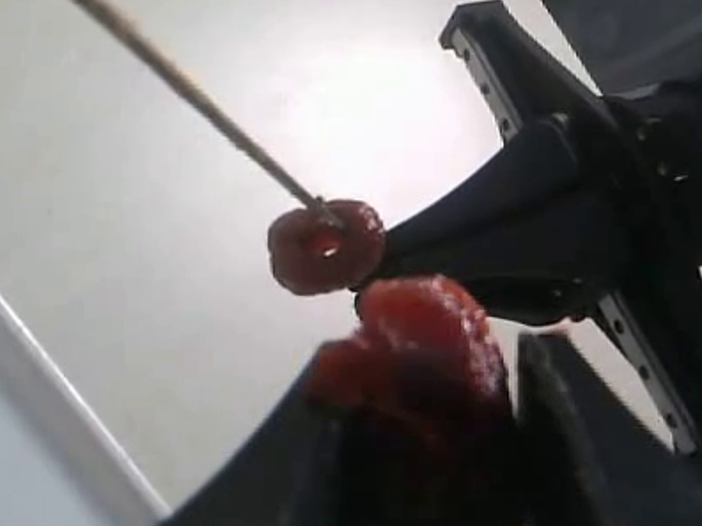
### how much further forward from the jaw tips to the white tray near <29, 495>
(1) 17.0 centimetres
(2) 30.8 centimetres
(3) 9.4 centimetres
1

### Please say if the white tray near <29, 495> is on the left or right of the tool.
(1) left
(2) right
1

